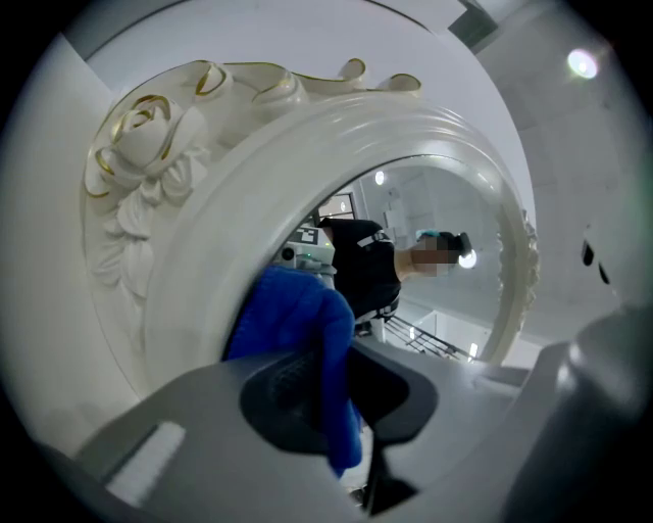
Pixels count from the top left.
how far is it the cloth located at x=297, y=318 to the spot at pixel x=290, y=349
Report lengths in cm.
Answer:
2.2 cm.
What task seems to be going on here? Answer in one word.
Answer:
Wiping
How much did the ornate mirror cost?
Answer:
Can't tell from the photo.
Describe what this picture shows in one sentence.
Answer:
A gripper holds a blue cloth against a round mirror with a white frame decorated with a sculpted rose and gold trim, and a person in a black top is reflected in the mirror.
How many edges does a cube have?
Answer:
Twelve edges
